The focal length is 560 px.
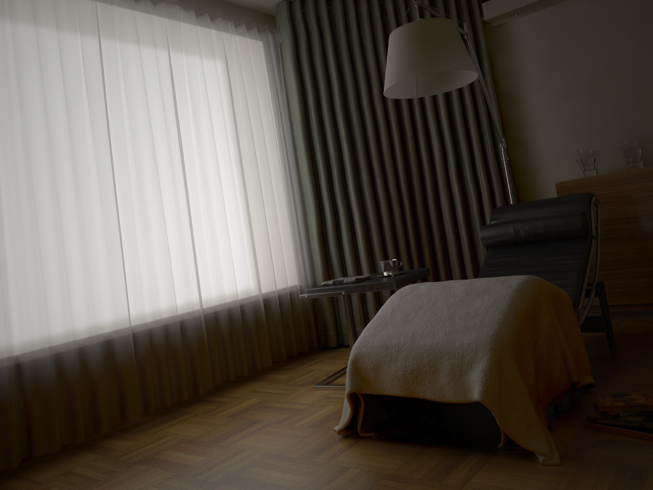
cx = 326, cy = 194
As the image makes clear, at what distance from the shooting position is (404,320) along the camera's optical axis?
217 cm

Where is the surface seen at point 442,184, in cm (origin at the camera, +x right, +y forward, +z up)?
(84, 409, 7)

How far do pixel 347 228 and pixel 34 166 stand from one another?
6.65 ft

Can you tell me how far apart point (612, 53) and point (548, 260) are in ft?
5.85

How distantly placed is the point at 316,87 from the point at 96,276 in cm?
206

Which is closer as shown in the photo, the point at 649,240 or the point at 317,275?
the point at 649,240

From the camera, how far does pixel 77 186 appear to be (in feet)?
8.88

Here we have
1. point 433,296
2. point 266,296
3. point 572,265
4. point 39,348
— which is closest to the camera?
point 433,296

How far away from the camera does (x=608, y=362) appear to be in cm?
262

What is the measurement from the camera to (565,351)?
7.06 ft

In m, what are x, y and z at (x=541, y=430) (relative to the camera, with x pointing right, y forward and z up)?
(0.68, 1.78, -0.75)

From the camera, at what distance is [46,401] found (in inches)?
96.5

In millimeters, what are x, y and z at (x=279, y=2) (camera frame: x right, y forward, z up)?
(-335, 4027, 1368)

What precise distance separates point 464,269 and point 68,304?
2.66 metres

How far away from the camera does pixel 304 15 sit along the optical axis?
4070mm

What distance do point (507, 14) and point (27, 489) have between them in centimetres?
397

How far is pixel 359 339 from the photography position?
7.17ft

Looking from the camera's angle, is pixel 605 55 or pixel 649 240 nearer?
pixel 649 240

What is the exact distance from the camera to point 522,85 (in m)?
4.23

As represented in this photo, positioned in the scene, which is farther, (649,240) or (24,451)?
(649,240)

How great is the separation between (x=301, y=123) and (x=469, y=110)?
123 centimetres

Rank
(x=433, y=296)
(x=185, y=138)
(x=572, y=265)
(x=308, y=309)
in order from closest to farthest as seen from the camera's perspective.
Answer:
(x=433, y=296)
(x=572, y=265)
(x=185, y=138)
(x=308, y=309)

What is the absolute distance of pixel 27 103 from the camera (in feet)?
8.63
